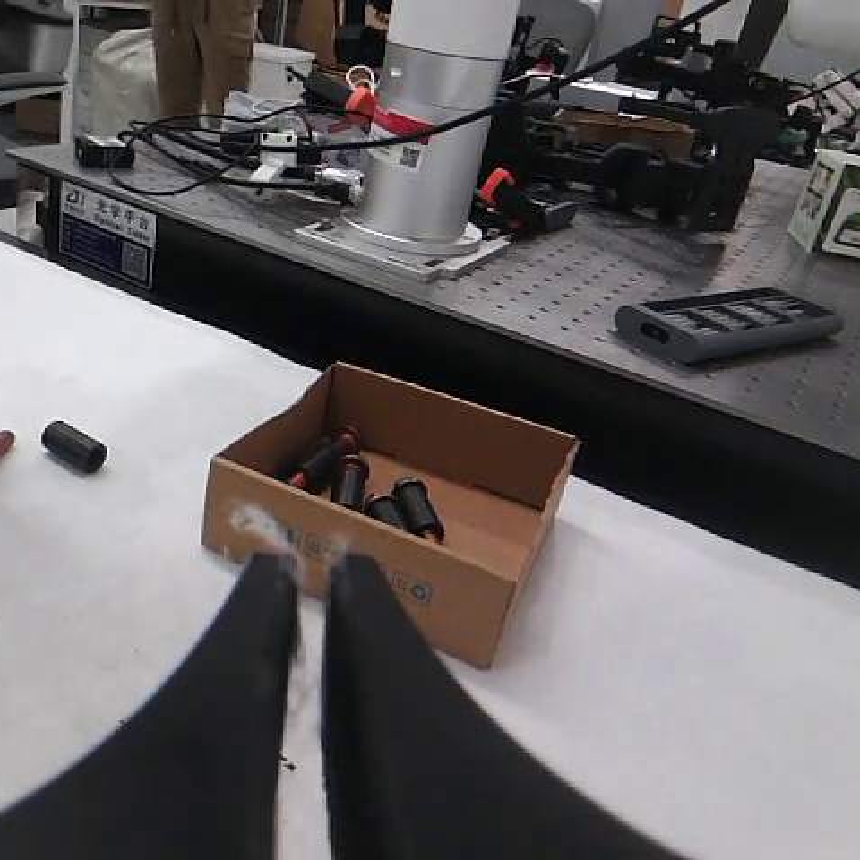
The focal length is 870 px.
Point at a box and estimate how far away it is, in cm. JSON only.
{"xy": [491, 466], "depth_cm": 50.2}
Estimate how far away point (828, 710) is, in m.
0.386
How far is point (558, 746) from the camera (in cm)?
34.6
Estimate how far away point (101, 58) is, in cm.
314.8
